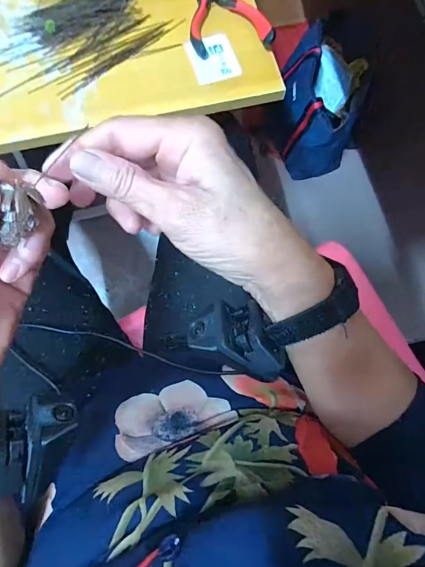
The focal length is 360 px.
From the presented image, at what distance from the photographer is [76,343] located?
1.392 feet

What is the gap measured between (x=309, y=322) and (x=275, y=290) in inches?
1.35

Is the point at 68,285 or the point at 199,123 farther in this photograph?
the point at 68,285

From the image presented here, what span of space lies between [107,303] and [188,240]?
712 mm

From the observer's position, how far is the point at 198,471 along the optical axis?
0.233 metres

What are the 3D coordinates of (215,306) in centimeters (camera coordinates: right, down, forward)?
(0.2, 1.4, 22.2)

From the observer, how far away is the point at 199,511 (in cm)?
20.7

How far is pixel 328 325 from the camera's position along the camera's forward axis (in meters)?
0.212

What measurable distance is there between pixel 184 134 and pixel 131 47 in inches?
12.35

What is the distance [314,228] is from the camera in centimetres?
87.9

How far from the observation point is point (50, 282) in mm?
471

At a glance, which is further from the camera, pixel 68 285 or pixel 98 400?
pixel 68 285

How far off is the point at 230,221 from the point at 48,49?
0.380m

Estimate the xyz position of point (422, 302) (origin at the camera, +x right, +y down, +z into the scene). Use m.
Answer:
(0.504, 0.046, 0.867)

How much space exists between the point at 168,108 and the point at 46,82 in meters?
0.137

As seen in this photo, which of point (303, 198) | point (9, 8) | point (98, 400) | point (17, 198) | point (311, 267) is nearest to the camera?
point (17, 198)

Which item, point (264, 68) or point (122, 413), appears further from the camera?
point (264, 68)

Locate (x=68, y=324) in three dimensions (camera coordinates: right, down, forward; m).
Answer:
(-0.174, 0.049, 0.437)

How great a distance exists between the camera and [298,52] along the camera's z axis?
0.769 meters

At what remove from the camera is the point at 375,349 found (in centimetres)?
24.1

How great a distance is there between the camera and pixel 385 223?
90.5 centimetres

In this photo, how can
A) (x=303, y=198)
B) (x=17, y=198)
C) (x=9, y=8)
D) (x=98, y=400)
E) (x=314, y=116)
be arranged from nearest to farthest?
(x=17, y=198), (x=98, y=400), (x=9, y=8), (x=314, y=116), (x=303, y=198)

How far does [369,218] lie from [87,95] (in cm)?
74.5
